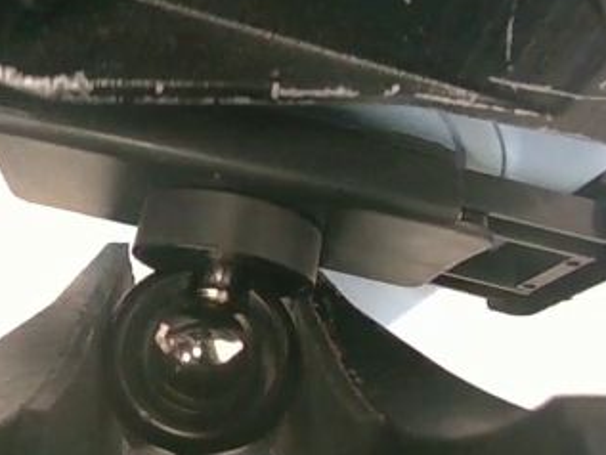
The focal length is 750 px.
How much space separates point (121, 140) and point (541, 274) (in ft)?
0.228

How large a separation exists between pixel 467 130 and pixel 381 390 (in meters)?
0.044

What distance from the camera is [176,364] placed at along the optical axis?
89mm

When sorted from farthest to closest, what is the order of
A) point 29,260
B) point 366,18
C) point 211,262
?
point 29,260 → point 211,262 → point 366,18

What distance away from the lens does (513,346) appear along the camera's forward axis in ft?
0.937

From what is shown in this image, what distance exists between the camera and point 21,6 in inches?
3.16

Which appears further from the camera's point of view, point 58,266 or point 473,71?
point 58,266

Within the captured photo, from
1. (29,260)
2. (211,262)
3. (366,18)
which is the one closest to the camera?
(366,18)

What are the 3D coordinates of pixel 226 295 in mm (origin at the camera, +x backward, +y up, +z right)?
(-105, -9, -11)

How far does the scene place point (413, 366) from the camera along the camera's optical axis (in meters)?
0.091

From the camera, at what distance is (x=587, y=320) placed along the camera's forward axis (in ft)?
0.954

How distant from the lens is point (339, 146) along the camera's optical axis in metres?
0.102

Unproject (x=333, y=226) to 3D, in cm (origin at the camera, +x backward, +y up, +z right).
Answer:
(-10.9, 0.0, 0.4)

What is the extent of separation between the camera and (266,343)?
96mm

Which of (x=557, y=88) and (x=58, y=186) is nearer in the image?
(x=557, y=88)

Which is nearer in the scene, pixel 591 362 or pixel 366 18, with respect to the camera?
pixel 366 18

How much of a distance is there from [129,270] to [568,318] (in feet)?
0.686

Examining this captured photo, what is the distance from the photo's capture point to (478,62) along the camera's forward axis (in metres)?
0.085

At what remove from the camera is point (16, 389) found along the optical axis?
7.7 cm

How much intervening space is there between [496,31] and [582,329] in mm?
230

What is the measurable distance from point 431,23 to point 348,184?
26 mm

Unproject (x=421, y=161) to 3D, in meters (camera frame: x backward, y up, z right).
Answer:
(-0.103, 0.009, 0.016)

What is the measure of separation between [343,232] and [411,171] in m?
0.015
